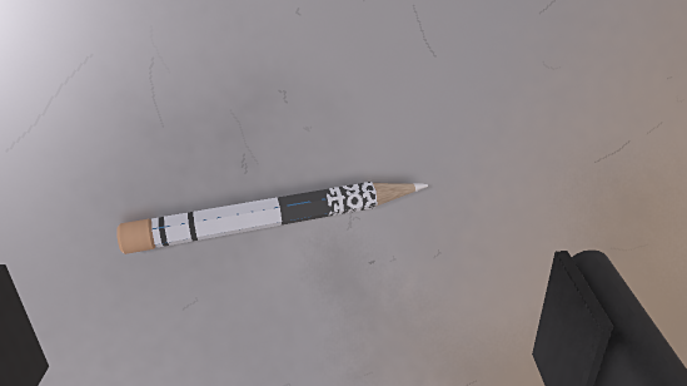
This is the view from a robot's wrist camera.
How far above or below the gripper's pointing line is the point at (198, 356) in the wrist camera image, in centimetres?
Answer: down 9.5
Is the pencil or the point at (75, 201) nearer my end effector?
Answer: pencil
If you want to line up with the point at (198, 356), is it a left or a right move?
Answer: left
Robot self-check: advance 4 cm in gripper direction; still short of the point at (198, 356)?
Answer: Yes.
